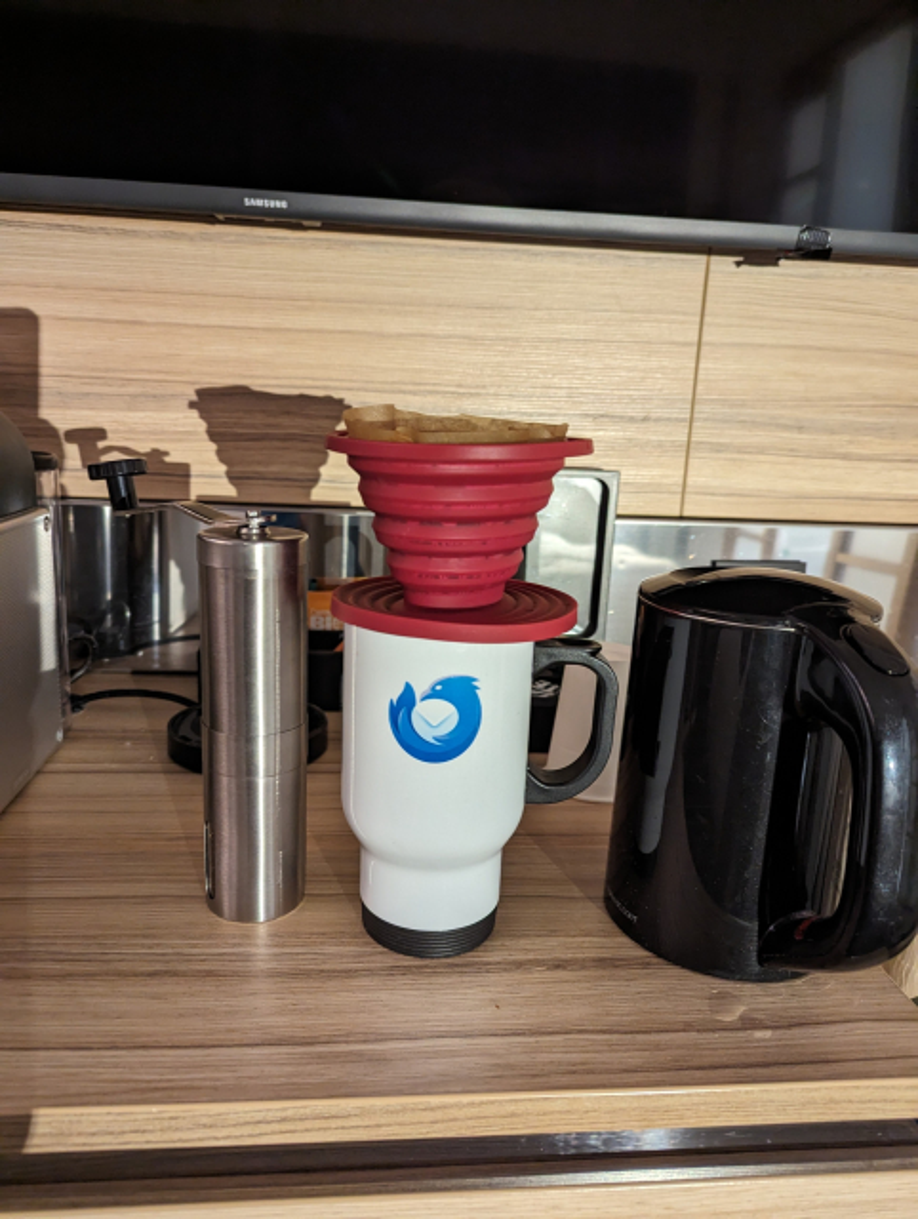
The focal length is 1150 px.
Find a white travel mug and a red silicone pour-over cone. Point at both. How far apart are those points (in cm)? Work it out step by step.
White travel mug: at (444, 776), depth ≈ 54.3 cm
Red silicone pour-over cone: at (456, 511), depth ≈ 51.9 cm
Offset in the image plane ≈ 12.3 cm
Depth offset = 54.3 - 51.9 = 2.4 cm
Total distance = sqrt(offset in the image plane^2 + depth offset^2) = sqrt(12.3^2 + 2.4^2) = 12.5 cm
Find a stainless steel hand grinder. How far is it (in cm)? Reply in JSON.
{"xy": [248, 699], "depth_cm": 57.2}
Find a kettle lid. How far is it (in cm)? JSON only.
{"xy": [749, 593], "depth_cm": 56.1}
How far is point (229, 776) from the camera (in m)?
0.581
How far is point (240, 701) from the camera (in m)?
0.572
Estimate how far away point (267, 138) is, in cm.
82.0
